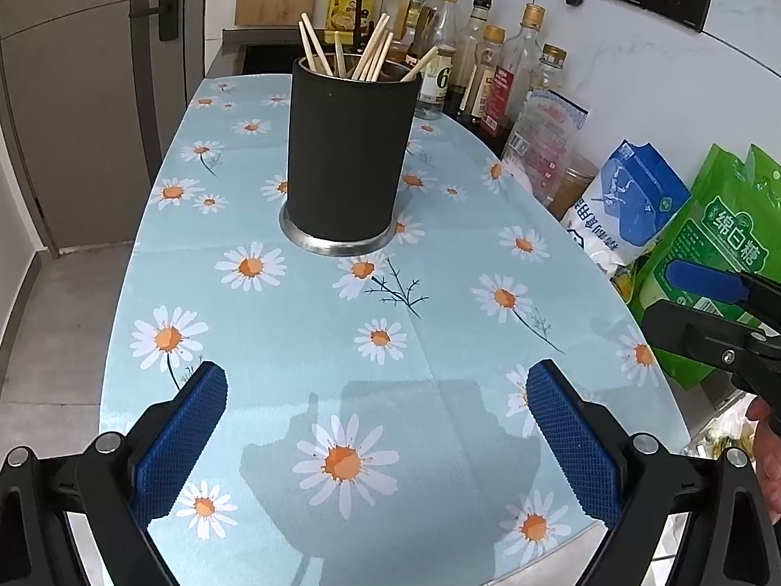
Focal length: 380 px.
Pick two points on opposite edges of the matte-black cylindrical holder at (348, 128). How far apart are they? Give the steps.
Actual span ≈ 9.8 cm
Edges: (288, 148), (404, 154)
Span in the image = √((404 - 288)² + (154 - 148)²) = 116 px
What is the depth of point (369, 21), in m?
1.068
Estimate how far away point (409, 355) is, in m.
0.277
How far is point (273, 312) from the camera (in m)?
0.286
